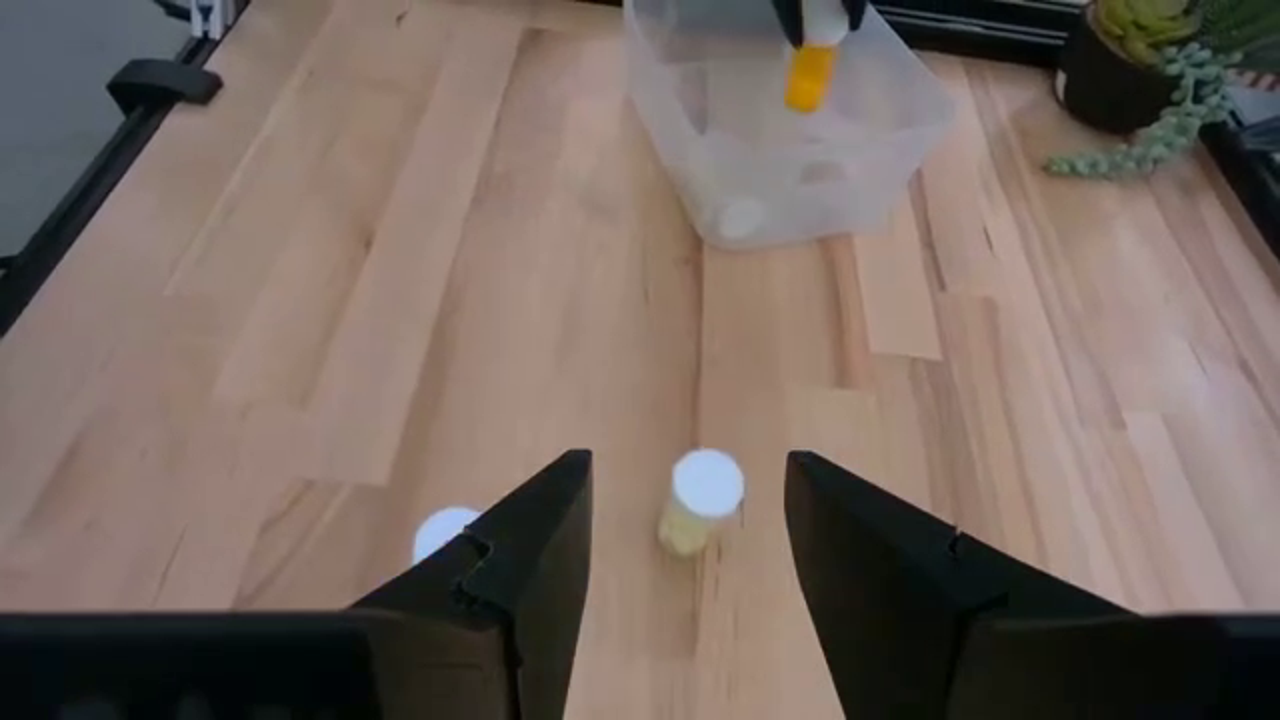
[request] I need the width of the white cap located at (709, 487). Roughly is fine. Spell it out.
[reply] Twenty-five millimetres.
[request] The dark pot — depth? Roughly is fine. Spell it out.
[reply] Four hundred fifty-six millimetres.
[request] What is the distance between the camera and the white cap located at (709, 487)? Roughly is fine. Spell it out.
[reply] Two hundred thirty-four millimetres.
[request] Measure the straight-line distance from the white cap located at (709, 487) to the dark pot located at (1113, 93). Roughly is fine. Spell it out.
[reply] Four hundred fifty-one millimetres.
